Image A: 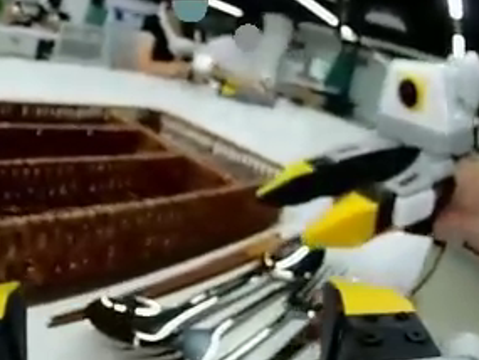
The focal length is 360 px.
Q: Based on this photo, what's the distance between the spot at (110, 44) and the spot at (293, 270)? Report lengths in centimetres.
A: 178
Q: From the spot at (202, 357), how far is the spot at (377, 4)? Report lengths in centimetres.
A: 496
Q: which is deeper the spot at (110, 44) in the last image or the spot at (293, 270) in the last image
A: spot at (110, 44) in the last image
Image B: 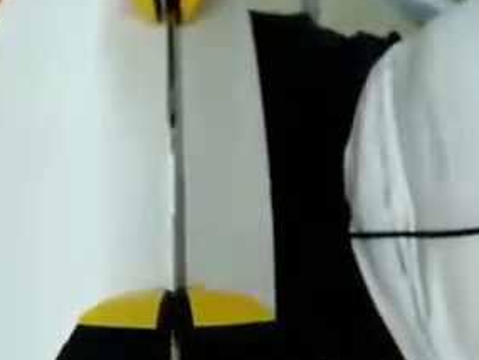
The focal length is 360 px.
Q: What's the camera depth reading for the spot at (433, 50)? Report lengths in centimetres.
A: 23
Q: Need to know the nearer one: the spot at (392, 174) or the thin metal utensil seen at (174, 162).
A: thin metal utensil seen at (174, 162)
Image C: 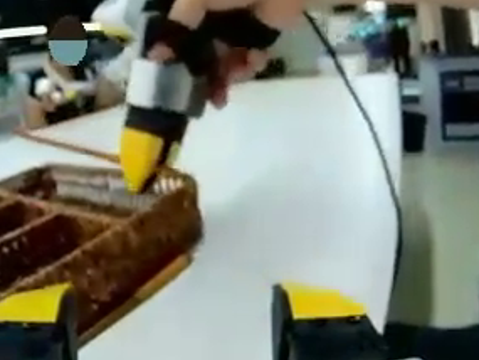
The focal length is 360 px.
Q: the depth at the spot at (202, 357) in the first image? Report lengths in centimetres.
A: 18
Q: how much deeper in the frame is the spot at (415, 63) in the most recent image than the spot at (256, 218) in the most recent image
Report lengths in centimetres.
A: 287
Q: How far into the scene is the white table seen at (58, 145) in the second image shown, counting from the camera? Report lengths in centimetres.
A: 13
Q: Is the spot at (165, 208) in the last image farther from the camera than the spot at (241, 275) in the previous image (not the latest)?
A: yes
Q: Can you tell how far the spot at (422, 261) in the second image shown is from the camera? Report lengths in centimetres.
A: 21
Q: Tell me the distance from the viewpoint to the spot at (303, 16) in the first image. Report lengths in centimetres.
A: 432
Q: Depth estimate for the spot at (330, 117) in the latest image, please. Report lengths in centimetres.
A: 75
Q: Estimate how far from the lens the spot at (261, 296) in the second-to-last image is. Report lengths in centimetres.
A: 13
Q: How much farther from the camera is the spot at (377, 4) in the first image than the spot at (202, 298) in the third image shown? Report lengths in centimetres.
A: 387
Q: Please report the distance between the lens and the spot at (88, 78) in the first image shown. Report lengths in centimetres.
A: 90
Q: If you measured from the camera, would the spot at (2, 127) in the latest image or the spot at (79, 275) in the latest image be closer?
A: spot at (79, 275) in the latest image
